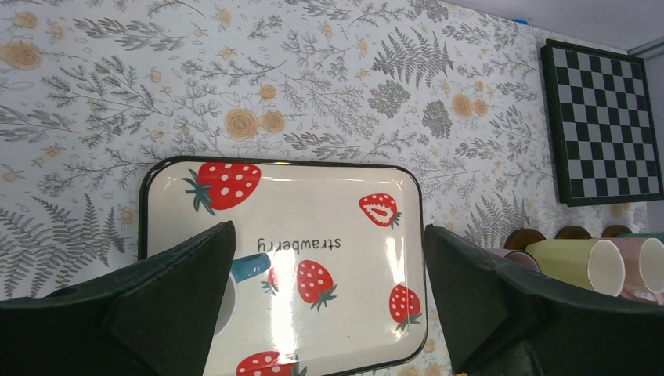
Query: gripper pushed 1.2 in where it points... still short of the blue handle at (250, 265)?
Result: yes
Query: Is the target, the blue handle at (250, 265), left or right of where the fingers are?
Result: left
